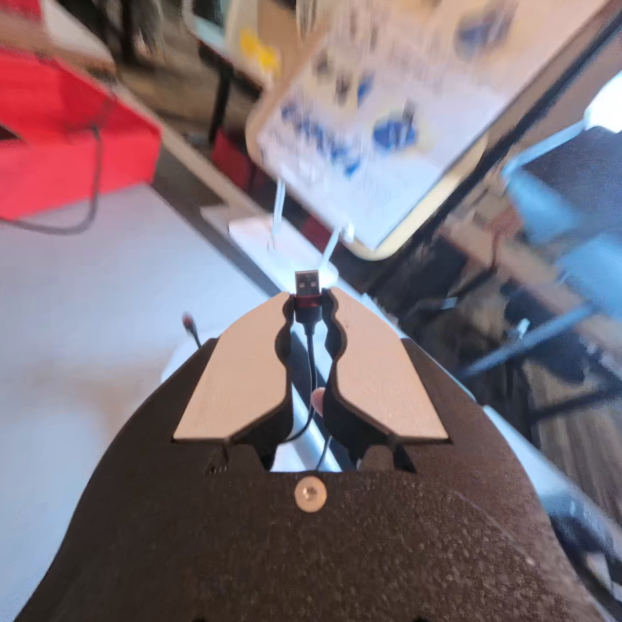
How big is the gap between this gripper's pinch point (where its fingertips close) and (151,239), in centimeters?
40.1

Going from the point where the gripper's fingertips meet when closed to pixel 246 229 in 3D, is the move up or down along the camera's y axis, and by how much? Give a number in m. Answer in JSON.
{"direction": "up", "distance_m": 0.166}

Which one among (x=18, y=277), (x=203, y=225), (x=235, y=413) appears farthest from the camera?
(x=203, y=225)

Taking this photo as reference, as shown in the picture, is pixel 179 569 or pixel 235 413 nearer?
pixel 179 569

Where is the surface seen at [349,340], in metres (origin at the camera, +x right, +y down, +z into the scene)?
(0.014, 0.011, 0.094)

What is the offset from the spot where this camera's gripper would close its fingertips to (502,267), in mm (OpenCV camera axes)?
(970, -214, 1178)

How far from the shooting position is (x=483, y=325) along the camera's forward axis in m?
2.608

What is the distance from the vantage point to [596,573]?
1.369ft

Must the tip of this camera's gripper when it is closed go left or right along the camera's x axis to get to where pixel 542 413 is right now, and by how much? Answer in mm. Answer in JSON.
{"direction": "right", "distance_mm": 1633}

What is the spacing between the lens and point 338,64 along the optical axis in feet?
1.296

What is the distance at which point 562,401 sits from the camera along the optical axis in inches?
70.20

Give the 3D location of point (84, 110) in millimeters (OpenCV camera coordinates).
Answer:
(-416, -368, 479)

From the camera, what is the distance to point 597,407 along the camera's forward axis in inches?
104.64

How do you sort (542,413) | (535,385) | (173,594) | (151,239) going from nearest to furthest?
1. (173,594)
2. (151,239)
3. (542,413)
4. (535,385)

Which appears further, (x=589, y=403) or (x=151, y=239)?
(x=589, y=403)

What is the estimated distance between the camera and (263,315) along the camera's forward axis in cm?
10.7

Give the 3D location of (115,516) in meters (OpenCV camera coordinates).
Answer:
(-0.037, 0.039, 0.050)

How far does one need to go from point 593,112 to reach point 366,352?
345 mm

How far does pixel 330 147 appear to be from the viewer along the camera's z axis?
0.412 metres

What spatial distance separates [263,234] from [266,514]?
57.5 centimetres

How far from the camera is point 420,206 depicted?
0.379 m

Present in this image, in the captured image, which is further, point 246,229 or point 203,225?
point 246,229

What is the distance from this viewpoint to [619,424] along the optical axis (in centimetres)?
263.9

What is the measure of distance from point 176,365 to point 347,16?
551 mm

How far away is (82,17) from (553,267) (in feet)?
15.826

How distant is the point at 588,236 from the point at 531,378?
2.597 metres

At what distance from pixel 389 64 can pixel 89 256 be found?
1.645ft
